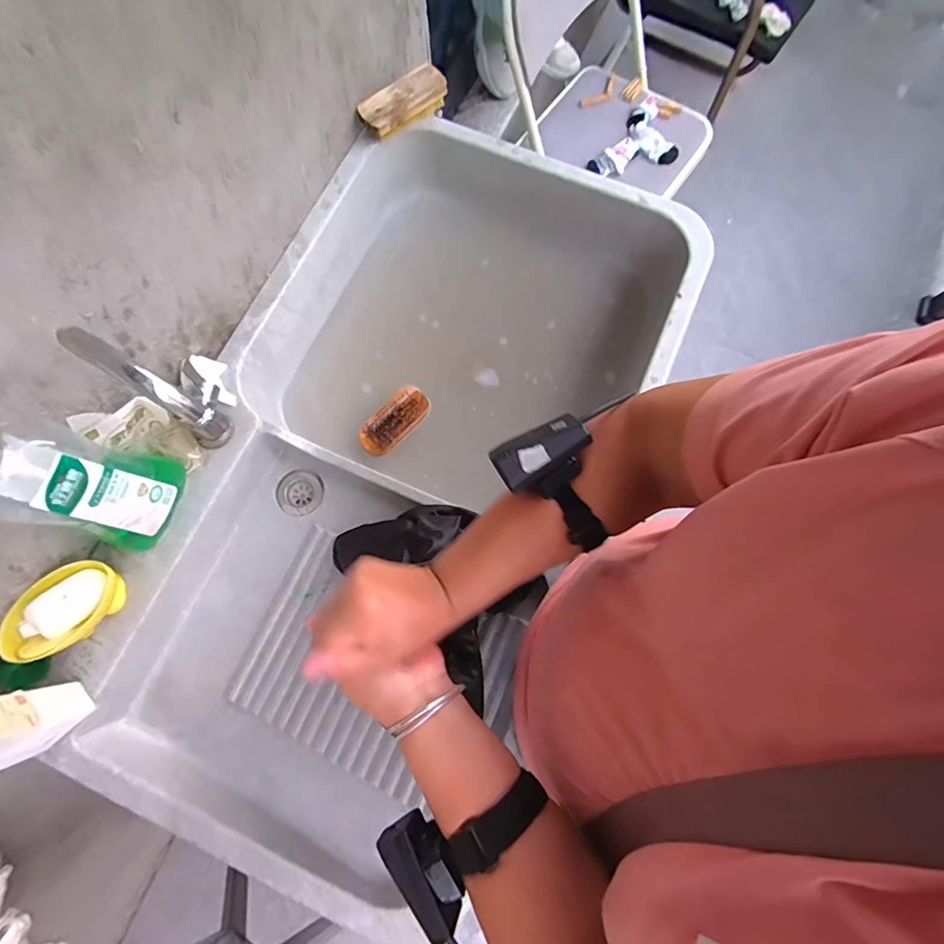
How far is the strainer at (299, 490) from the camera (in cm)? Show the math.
Opposite edges: (275, 492), (324, 492)
Real size ~ 6.9 cm
Size in pixels = 324 - 275 = 49 px
Focal length ~ 470 px
Depth = focal length * real size / size in pixels = 470 * 6.9 / 49 = 66.2 cm
